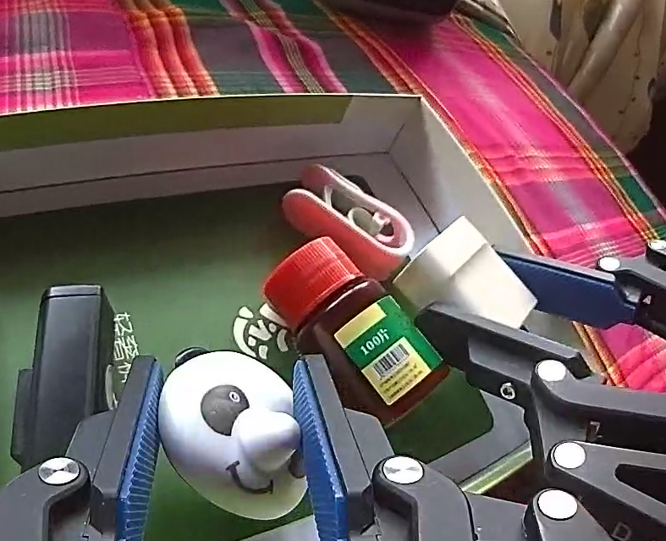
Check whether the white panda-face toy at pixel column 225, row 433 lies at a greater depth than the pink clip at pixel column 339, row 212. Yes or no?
no
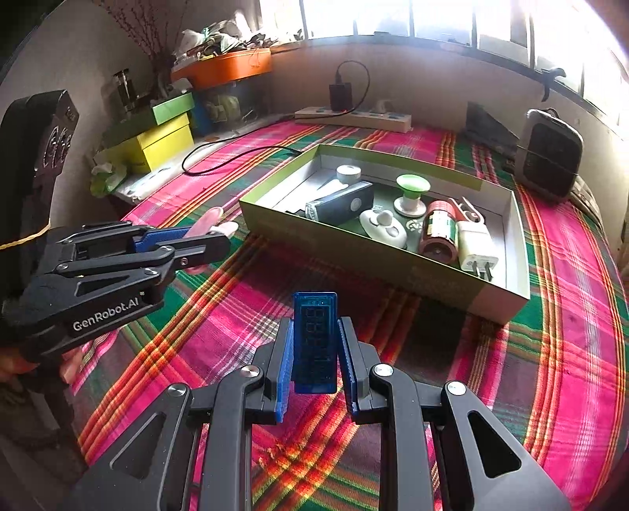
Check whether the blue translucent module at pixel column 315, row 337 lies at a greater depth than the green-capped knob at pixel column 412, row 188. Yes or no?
no
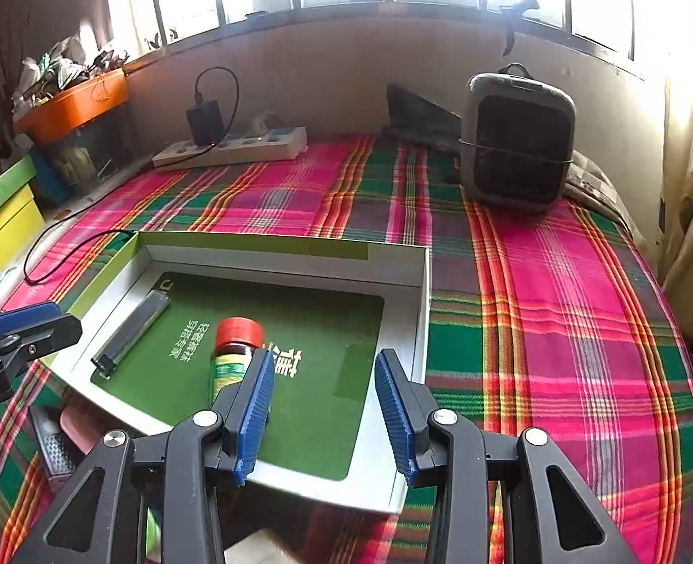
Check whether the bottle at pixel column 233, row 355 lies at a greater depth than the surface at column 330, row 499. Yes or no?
yes
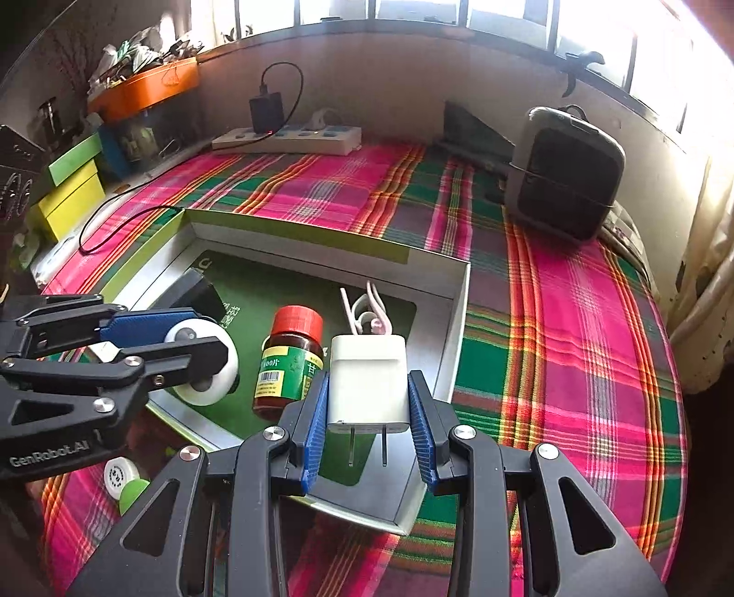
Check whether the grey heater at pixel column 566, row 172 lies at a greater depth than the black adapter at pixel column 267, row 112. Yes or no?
no
